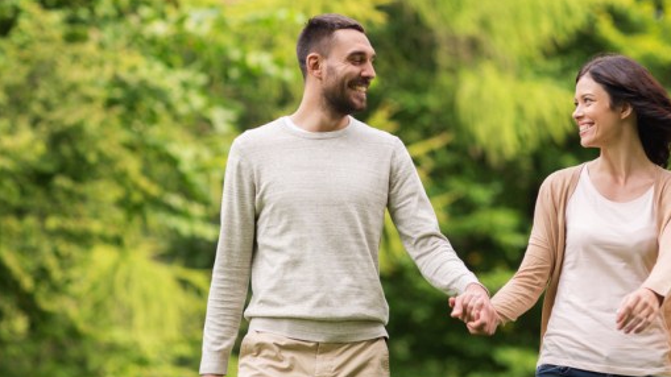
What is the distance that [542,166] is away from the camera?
31.4 meters

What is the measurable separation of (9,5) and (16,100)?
36.0 inches

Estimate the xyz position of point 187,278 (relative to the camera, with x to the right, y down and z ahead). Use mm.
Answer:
(-1451, 887, 22898)

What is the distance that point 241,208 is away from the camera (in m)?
6.79

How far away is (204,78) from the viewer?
1880 cm

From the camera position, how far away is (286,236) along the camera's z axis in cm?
665

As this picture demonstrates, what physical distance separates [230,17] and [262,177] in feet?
36.4

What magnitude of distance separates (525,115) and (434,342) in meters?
3.90

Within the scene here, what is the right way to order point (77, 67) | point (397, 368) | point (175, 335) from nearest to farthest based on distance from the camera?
point (77, 67) → point (175, 335) → point (397, 368)

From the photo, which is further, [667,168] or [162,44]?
[162,44]

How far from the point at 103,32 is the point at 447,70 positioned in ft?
39.7

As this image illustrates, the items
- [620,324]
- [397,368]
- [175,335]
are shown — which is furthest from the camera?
[397,368]

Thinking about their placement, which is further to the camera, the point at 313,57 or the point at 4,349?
the point at 4,349

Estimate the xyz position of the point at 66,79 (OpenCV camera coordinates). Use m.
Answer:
(-2.01, -0.81, 17.41)

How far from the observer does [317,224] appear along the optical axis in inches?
260

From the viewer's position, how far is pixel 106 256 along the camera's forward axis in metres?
21.9

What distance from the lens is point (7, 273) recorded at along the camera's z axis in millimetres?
17279

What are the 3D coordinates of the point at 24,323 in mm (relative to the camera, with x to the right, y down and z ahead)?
(-2591, 1126, 19413)

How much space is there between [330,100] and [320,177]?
26 cm

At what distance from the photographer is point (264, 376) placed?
665 cm

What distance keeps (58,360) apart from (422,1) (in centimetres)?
1033

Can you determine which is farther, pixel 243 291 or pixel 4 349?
pixel 4 349

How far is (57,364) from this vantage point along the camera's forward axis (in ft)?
65.6
